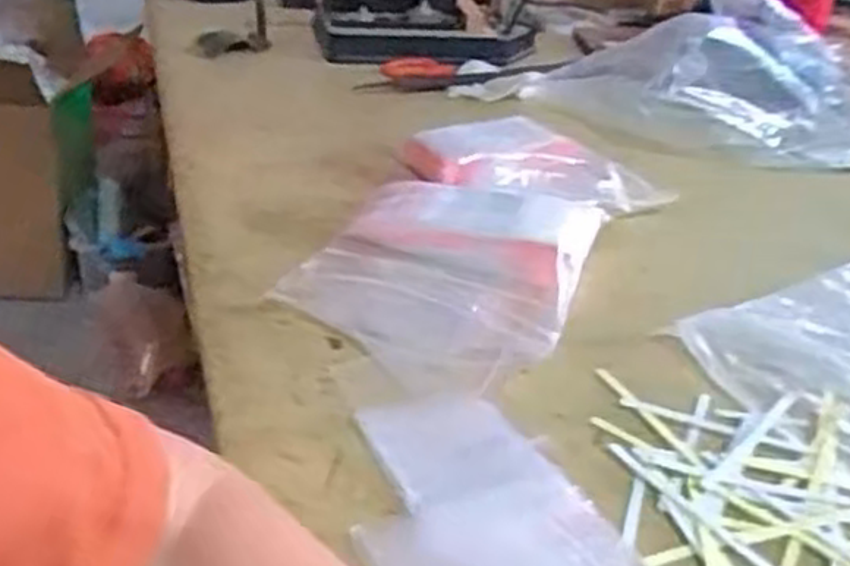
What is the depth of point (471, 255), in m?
0.69
